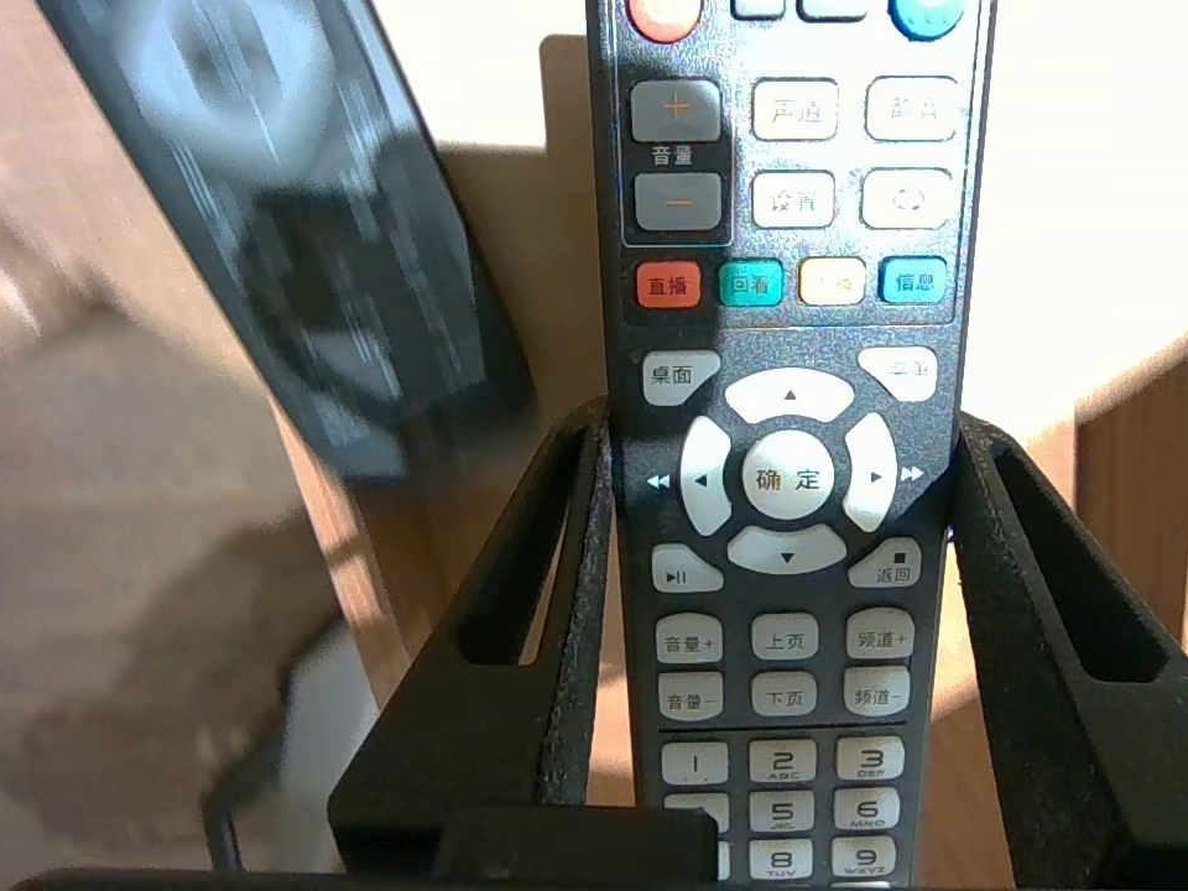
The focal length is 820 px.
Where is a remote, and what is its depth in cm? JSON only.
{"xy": [791, 109], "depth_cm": 10.4}
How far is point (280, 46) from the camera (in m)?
0.13
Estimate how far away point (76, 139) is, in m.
0.14
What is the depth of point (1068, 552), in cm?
10.3
